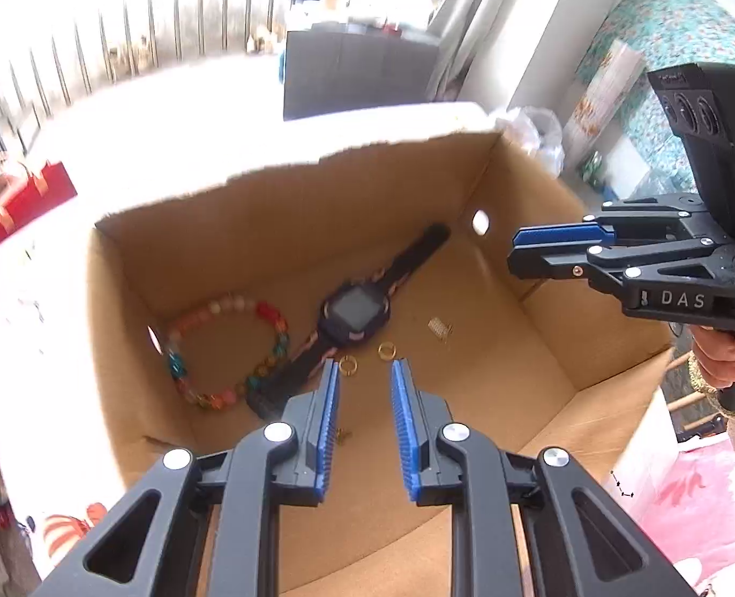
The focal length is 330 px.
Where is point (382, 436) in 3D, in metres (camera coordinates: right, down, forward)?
(0.010, 0.088, 0.197)

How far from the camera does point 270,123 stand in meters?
1.102

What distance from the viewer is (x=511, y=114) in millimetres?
1101

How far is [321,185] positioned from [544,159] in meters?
1.335

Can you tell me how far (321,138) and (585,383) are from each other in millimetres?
356

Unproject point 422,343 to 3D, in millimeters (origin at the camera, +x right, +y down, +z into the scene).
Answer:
(40, 33, 236)

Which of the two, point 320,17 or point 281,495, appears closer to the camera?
point 281,495

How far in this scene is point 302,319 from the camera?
0.227 metres

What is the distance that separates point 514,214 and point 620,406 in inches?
6.67

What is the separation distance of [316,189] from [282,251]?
0.053 m

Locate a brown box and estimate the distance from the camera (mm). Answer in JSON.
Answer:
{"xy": [538, 360], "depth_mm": 247}

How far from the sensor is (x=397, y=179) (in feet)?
0.693

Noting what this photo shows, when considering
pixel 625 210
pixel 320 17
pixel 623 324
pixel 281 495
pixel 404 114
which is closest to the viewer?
pixel 281 495

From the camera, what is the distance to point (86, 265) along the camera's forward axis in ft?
0.335

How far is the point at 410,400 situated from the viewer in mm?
90

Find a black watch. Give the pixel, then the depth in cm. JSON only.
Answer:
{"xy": [355, 309], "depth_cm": 22.3}

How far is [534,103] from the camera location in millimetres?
1191

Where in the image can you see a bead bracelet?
(224,352)

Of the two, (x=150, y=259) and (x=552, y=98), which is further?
(x=552, y=98)

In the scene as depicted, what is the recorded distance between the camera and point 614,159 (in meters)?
1.246
